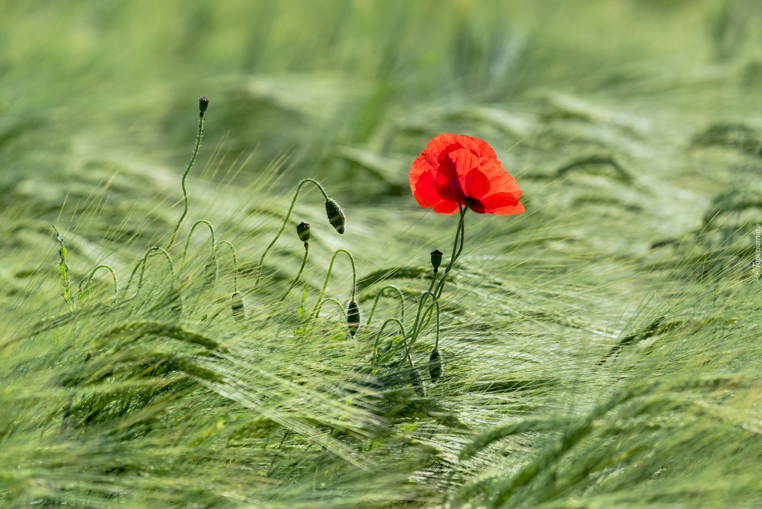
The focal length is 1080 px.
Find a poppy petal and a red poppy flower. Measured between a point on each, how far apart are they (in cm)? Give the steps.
Poppy petal: pixel (454, 145), depth ≈ 72.7 cm
Red poppy flower: pixel (463, 177), depth ≈ 71.9 cm
Difference across the image ≈ 2.3 cm
Depth difference = 72.7 − 71.9 = 0.8 cm
Distance = √(difference across the image² + depth difference²) = √(2.3² + 0.8²) = 2.4 cm
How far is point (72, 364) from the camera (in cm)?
66.8
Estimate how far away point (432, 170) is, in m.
0.73
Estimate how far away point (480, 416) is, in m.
0.72
